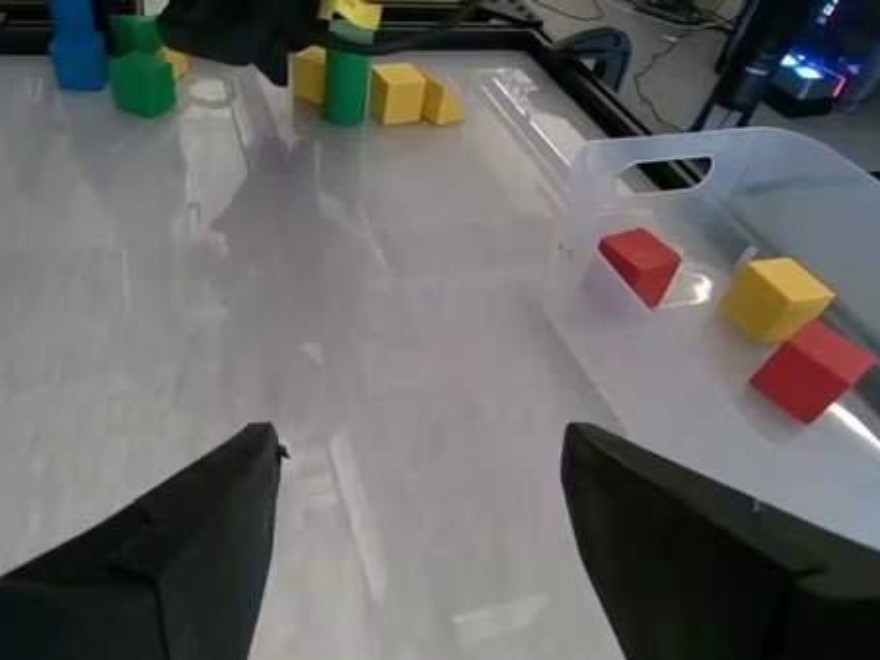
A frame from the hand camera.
Which lateral direction decreases the gripper's distance from the yellow cube at (777, 298)? right
To widen the gripper's gap from the red block at (816, 363), is a move to the left or to the right needed? left
